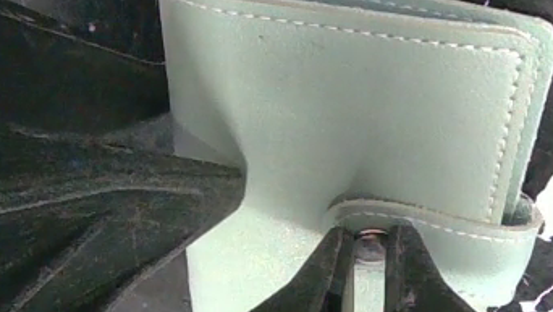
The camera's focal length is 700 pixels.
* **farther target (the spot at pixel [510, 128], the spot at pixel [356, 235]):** the spot at pixel [356, 235]
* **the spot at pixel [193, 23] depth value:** 13 centimetres
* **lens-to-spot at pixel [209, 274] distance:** 18 centimetres
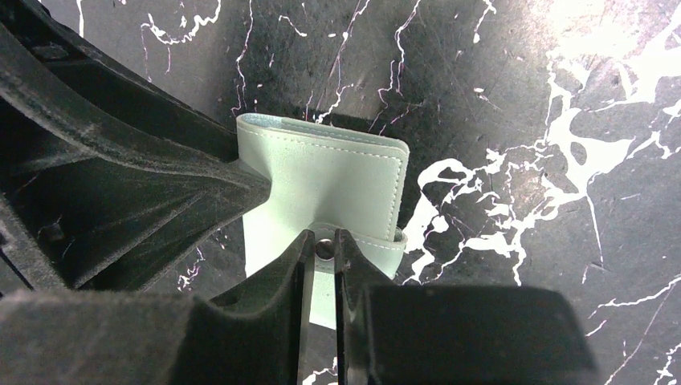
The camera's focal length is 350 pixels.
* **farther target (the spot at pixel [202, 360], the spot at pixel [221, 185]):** the spot at pixel [221, 185]
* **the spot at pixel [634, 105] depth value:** 12 centimetres
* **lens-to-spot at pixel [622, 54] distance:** 11 centimetres
